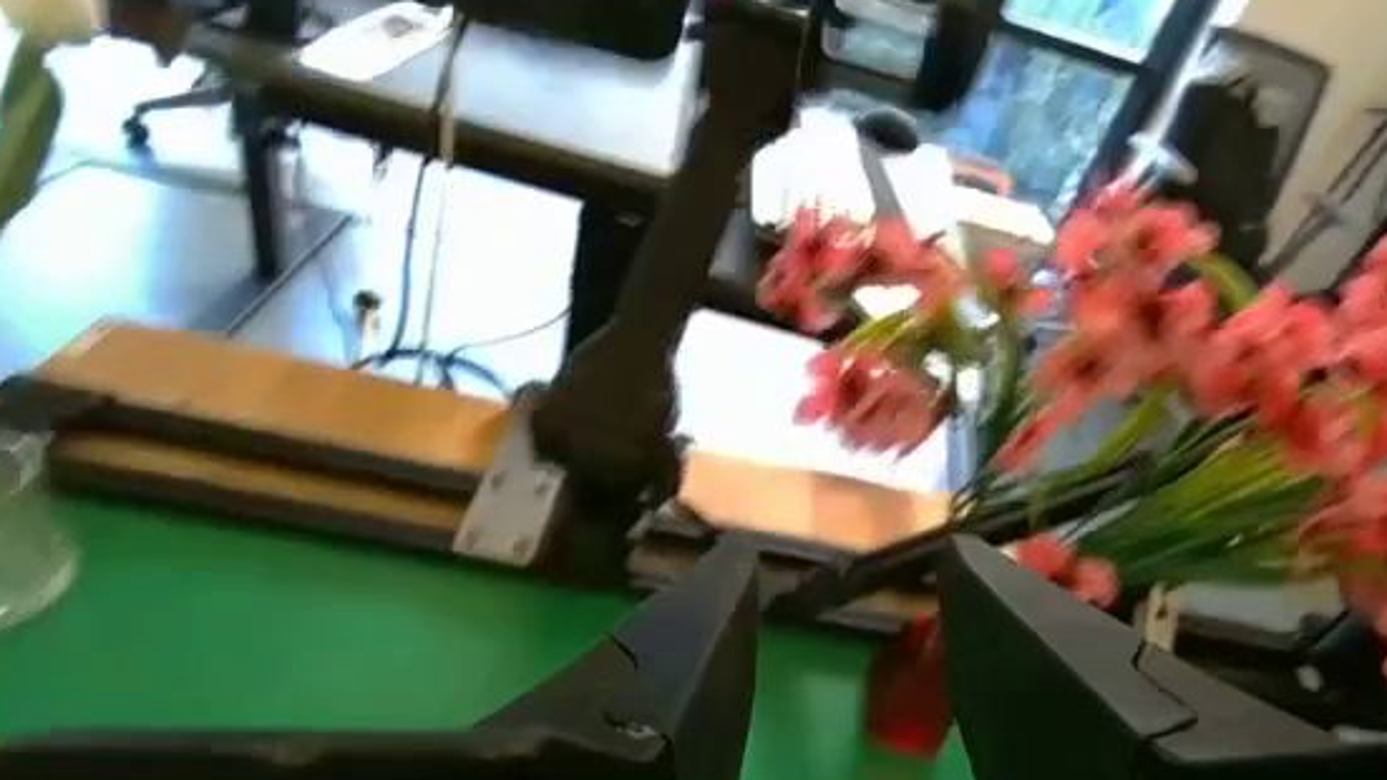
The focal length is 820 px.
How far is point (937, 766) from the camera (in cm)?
51.0
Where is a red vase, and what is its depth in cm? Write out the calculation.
Position in the image: (907, 698)
Endpoints: (908, 627), (908, 753)
Span in pixels = 753 - 627 = 126 px
Real span ≈ 7.8 cm
Depth = focal length × real span / span in pixels = 820 × 7.8 / 126 = 50.8 cm
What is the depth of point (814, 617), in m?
0.559
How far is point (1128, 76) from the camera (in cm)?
317.8
